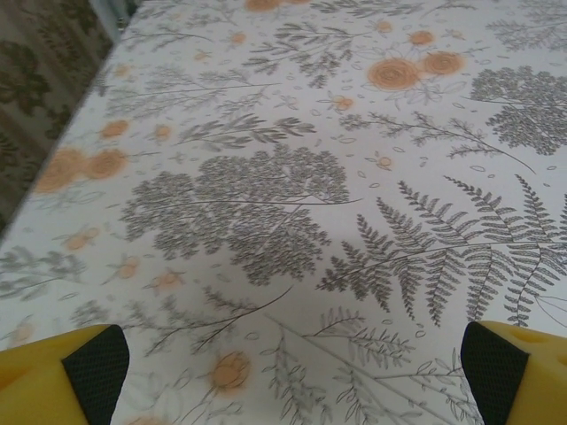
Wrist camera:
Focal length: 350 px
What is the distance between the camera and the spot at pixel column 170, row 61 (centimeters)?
33.4 cm
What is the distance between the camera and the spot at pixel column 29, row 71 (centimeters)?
33.6 cm
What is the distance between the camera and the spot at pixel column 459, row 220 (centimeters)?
20.7 cm
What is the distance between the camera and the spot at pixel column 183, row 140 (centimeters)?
27.3 cm
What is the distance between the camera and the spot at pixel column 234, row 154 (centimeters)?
25.8 cm
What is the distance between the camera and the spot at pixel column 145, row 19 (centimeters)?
38.5 cm
